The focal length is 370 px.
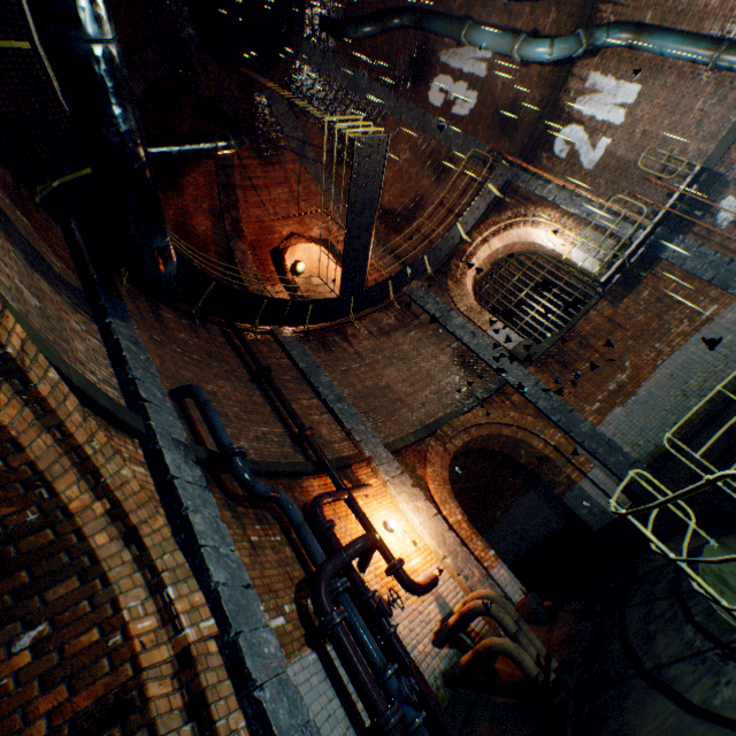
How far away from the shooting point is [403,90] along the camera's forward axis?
45.9 ft

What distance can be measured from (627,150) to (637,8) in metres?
3.20

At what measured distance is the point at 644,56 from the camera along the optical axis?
9.72 meters

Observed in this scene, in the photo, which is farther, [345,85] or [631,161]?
[345,85]

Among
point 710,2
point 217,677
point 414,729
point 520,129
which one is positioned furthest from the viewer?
point 520,129

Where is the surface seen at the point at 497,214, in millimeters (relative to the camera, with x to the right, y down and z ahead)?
(4741, -5626, 13484)

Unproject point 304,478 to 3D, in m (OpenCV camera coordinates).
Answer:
(-1.21, 2.10, 6.96)

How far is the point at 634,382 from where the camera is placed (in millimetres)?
10414

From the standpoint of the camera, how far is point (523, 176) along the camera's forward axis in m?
12.7

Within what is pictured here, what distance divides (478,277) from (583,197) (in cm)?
515

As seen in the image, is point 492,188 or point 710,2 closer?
point 710,2

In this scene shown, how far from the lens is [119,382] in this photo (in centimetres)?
440

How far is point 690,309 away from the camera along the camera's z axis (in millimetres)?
10039

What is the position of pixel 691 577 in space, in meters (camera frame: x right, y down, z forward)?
(2.95, 1.91, 3.35)

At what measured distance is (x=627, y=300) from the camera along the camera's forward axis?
10.9 metres

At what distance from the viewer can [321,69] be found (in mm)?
13586

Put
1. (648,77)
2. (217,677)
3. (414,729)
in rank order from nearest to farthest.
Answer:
(217,677)
(414,729)
(648,77)

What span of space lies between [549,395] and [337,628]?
9.04 metres

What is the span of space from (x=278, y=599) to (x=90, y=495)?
102 inches

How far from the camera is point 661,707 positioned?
126 inches

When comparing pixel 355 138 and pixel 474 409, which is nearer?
pixel 355 138

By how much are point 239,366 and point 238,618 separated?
6443mm

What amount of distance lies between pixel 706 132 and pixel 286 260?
1269 centimetres
